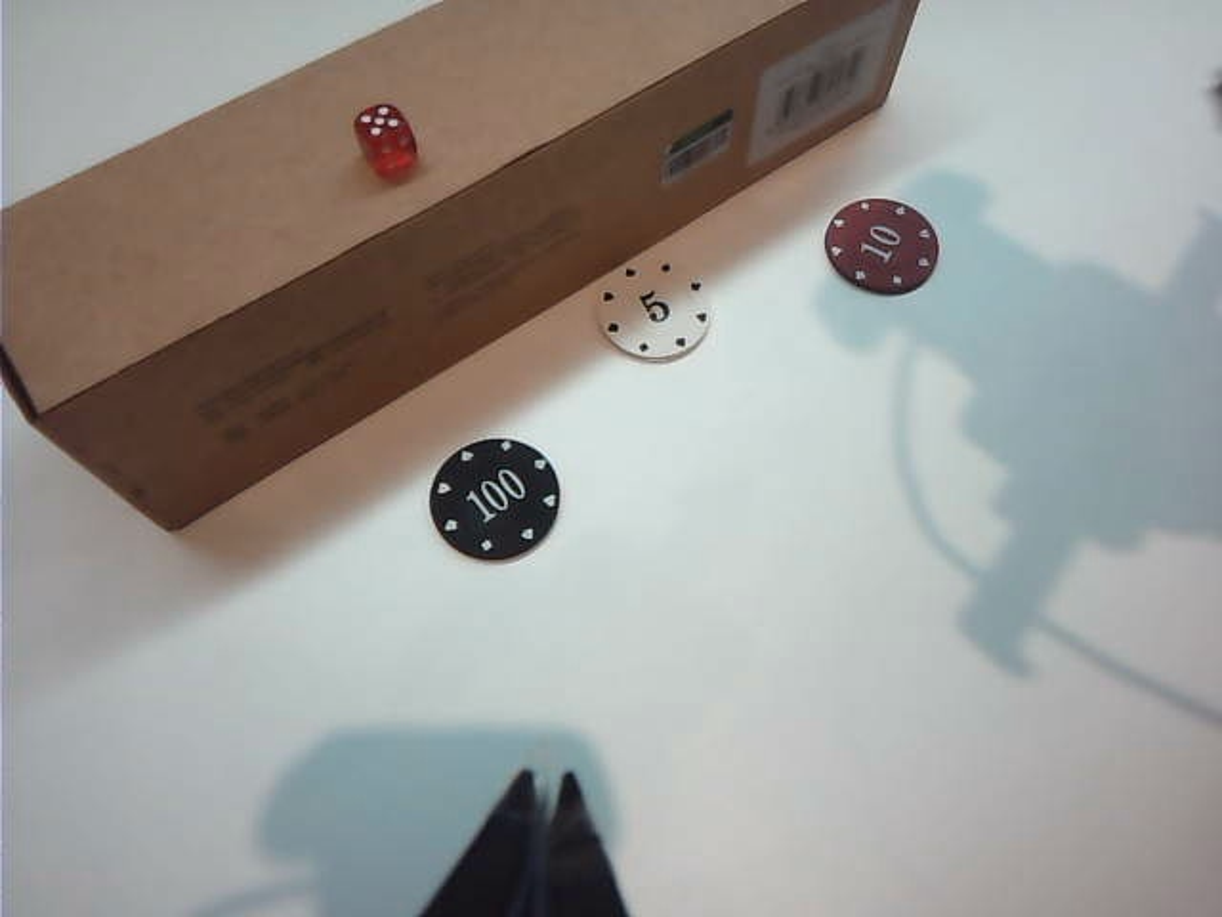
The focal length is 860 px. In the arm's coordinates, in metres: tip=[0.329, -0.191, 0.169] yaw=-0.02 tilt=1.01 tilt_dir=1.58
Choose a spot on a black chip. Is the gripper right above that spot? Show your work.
Black chip: pixel (493, 497)
Where the gripper would land: (606, 884)
Gap right in the picture ≈ -0.036 m
Gap up in the picture ≈ 0.102 m
Picture right, in the arm's axes = (cos(yaw), sin(yaw)) = (cos(-0.02), sin(-0.02)) = (1.000, -0.020)
Picture up, in the arm's axes = (-sin(yaw), cos(yaw)) = (0.020, 1.000)
Move = gap right · picture right + gap up · picture up = -0.036 · (1.000, -0.020) + 0.102 · (0.020, 1.000) = (-0.034, 0.103) m
Target = tip + move = (0.329, -0.191) + (-0.034, 0.103) = (0.295, -0.088) m
Distance to move = √((-0.034)² + 0.103²) = 0.108 m
Lined up (within 0.02 m)? 0.108 ≥ 0.02, so no
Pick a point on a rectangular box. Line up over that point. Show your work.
Rectangular box: pixel (346, 213)
Where the gripper would land: (606, 884)
Gap right in the picture ≈ -0.066 m
Gap up in the picture ≈ 0.147 m
Picture right, in the arm's axes = (cos(yaw), sin(yaw)) = (cos(-0.02), sin(-0.02)) = (1.000, -0.020)
Picture up, in the arm's axes = (-sin(yaw), cos(yaw)) = (0.020, 1.000)
Move = gap right · picture right + gap up · picture up = -0.066 · (1.000, -0.020) + 0.147 · (0.020, 1.000) = (-0.063, 0.148) m
Target = tip + move = (0.329, -0.191) + (-0.063, 0.148) = (0.266, -0.043) m
Distance to move = √((-0.063)² + 0.148²) = 0.161 m
Already lined up (within 0.02 m)? 0.161 ≥ 0.02, so no
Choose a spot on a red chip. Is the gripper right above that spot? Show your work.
Red chip: pixel (879, 247)
Where the gripper would land: (606, 884)
Gap right in the picture ≈ 0.089 m
Gap up in the picture ≈ 0.199 m
Picture right, in the arm's axes = (cos(yaw), sin(yaw)) = (cos(-0.02), sin(-0.02)) = (1.000, -0.020)
Picture up, in the arm's axes = (-sin(yaw), cos(yaw)) = (0.020, 1.000)
Move = gap right · picture right + gap up · picture up = 0.089 · (1.000, -0.020) + 0.199 · (0.020, 1.000) = (0.093, 0.197) m
Target = tip + move = (0.329, -0.191) + (0.093, 0.197) = (0.422, 0.006) m
Distance to move = √(0.093² + 0.197²) = 0.218 m
Lined up (within 0.02 m)? 0.218 ≥ 0.02, so no
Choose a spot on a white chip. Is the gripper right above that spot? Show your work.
White chip: pixel (653, 312)
Where the gripper would land: (606, 884)
Gap right in the picture ≈ 0.011 m
Gap up in the picture ≈ 0.169 m
Picture right, in the arm's axes = (cos(yaw), sin(yaw)) = (cos(-0.02), sin(-0.02)) = (1.000, -0.020)
Picture up, in the arm's axes = (-sin(yaw), cos(yaw)) = (0.020, 1.000)
Move = gap right · picture right + gap up · picture up = 0.011 · (1.000, -0.020) + 0.169 · (0.020, 1.000) = (0.014, 0.169) m
Target = tip + move = (0.329, -0.191) + (0.014, 0.169) = (0.343, -0.022) m
Distance to move = √(0.014² + 0.169²) = 0.170 m
Lined up (within 0.02 m)? 0.170 ≥ 0.02, so no
